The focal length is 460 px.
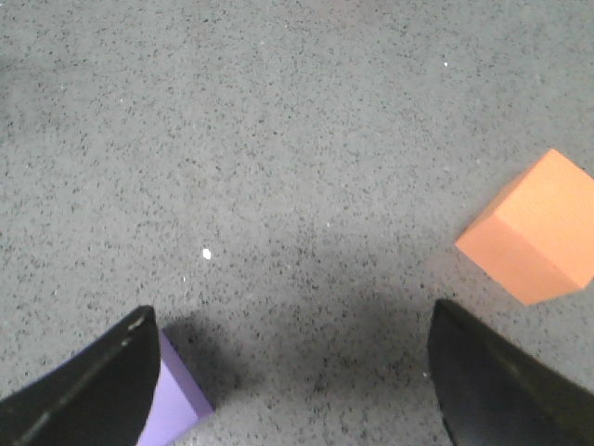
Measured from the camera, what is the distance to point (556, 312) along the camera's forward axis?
0.983ft

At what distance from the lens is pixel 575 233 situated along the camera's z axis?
0.252 metres

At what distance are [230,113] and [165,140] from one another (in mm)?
51

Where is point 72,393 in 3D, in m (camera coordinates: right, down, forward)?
(-0.035, 0.029, 0.074)

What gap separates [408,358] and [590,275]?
0.364ft

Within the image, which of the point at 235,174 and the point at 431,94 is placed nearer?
the point at 235,174

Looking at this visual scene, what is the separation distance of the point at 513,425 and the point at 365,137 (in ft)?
0.904

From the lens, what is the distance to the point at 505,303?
30.0 centimetres

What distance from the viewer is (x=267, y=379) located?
27.7 cm

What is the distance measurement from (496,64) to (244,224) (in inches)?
9.34

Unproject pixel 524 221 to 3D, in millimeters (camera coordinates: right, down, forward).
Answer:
(127, 5, 253)

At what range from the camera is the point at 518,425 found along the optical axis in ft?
0.248

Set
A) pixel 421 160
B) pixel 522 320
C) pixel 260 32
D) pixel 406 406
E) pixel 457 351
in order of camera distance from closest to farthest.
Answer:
pixel 457 351
pixel 406 406
pixel 522 320
pixel 421 160
pixel 260 32

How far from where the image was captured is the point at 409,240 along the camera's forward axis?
1.021ft

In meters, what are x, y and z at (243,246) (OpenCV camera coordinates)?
(-0.034, 0.023, 0.304)

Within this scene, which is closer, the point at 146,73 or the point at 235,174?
the point at 235,174

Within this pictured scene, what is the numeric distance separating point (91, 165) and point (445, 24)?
0.970 ft

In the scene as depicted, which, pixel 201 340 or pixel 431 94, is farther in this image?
pixel 431 94

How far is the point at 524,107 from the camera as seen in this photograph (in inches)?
13.88

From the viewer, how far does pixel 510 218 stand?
0.831ft

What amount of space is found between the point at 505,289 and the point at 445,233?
0.168 feet

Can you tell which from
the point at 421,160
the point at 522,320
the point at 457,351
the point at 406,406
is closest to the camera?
the point at 457,351

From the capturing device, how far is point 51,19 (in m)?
0.357
